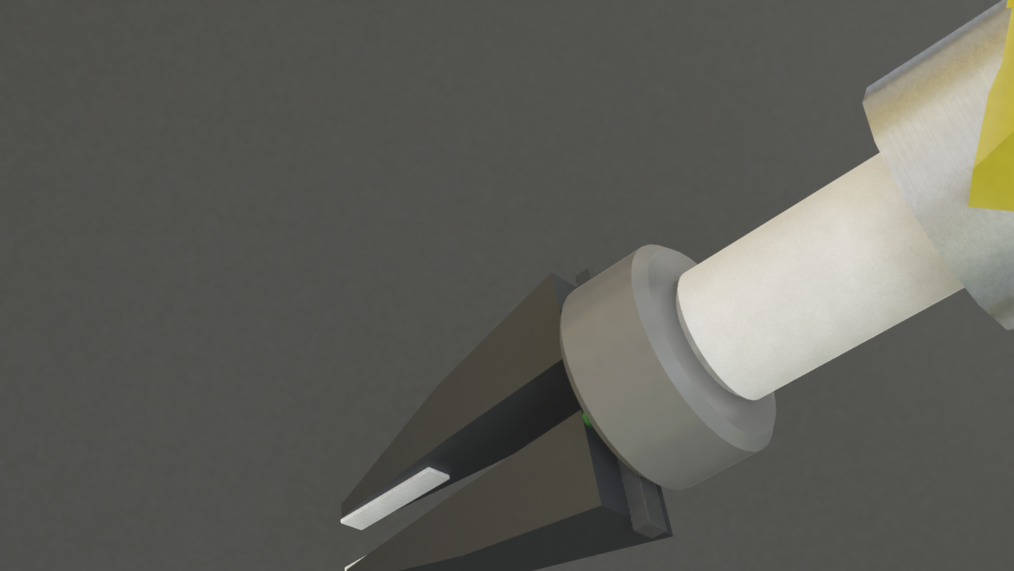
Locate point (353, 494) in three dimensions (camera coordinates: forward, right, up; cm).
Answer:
(43.8, -5.1, -7.0)

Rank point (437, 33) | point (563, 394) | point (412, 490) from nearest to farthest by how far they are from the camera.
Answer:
1. point (563, 394)
2. point (412, 490)
3. point (437, 33)

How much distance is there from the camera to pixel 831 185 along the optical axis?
0.342m

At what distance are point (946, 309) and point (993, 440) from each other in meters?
0.068

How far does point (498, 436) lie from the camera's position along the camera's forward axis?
41.2cm

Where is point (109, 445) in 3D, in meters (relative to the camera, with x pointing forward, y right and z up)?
(0.599, -0.182, -0.073)

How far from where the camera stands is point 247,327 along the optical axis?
62.7cm

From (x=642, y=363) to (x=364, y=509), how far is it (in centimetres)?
13.4

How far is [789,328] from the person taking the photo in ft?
1.112

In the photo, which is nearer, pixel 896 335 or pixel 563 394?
pixel 563 394

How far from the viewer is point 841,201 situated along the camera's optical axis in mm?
332

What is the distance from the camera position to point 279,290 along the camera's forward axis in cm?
63.7

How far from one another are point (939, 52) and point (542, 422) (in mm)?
165

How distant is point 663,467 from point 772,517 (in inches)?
9.49

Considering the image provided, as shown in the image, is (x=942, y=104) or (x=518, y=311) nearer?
(x=942, y=104)

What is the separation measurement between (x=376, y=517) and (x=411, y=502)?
0.51 inches

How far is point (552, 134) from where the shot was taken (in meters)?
0.681

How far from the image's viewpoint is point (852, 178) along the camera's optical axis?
1.101 ft

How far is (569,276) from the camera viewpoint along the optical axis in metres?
0.639

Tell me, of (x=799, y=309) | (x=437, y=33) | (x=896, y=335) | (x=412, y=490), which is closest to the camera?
(x=799, y=309)

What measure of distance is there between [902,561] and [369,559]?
0.263 meters

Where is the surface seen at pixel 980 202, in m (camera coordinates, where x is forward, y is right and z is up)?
(0.296, 0.107, 0.019)

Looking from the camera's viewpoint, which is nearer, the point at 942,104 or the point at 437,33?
the point at 942,104
